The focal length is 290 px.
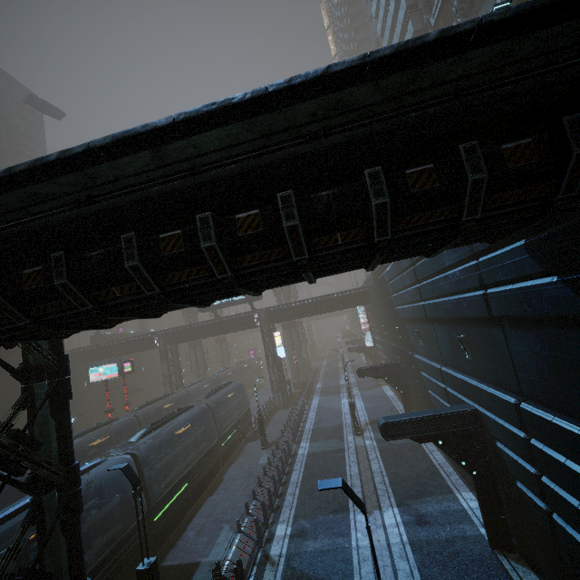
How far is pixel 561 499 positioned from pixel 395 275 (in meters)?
13.2

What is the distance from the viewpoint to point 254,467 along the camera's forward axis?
819 inches

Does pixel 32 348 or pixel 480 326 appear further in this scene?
pixel 480 326

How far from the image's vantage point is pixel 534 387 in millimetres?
7477

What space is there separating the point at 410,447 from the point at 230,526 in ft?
39.0

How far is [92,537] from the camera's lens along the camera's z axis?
13.4 m

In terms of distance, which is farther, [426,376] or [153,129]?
[426,376]

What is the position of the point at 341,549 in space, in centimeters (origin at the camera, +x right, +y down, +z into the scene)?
(208, 1056, 1180)

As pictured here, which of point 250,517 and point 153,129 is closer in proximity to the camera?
point 153,129

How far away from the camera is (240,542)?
12438 millimetres

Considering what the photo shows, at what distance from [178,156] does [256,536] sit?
15.7m

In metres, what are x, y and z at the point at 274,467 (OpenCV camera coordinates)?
(-0.96, 10.76, 17.61)

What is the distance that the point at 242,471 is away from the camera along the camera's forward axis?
20.5 meters

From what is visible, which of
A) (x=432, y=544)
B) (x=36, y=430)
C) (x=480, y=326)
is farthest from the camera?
(x=432, y=544)

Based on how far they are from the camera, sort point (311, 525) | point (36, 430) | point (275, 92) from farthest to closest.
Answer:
point (311, 525)
point (36, 430)
point (275, 92)

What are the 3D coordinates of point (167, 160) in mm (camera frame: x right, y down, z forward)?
(-1944, -2044, 4590)

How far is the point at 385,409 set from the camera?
2731 centimetres

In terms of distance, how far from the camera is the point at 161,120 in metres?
3.75

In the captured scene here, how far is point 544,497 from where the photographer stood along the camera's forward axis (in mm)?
7828

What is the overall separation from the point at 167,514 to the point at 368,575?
1011cm

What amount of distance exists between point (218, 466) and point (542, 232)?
912 inches

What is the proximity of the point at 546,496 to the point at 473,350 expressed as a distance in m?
4.31

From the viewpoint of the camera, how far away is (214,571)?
1039 centimetres
